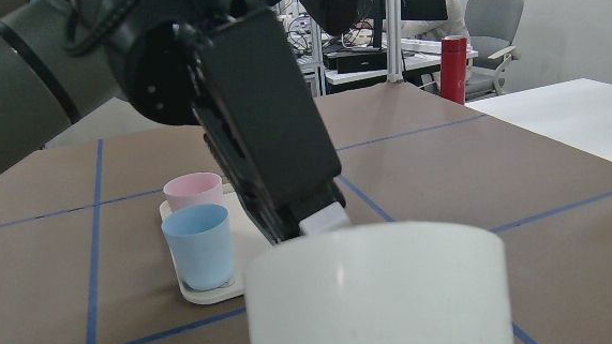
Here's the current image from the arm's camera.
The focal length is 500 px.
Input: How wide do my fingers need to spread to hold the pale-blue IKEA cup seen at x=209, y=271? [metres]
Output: Measured across, the pale-blue IKEA cup seen at x=209, y=271 comes to 0.068 metres.
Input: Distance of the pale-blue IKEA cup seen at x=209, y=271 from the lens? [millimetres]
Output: The distance from the camera to the pale-blue IKEA cup seen at x=209, y=271 is 581 millimetres.
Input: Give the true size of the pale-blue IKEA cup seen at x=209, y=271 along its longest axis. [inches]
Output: The longest visible dimension of the pale-blue IKEA cup seen at x=209, y=271 is 4.2 inches.
